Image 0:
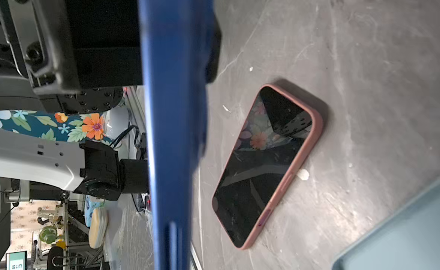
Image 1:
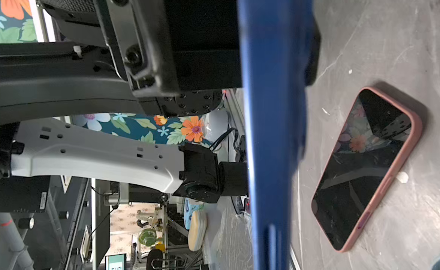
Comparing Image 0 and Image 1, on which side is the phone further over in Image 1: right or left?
Right.
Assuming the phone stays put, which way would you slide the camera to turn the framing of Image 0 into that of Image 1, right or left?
Left.
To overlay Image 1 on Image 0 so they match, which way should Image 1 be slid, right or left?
Left.
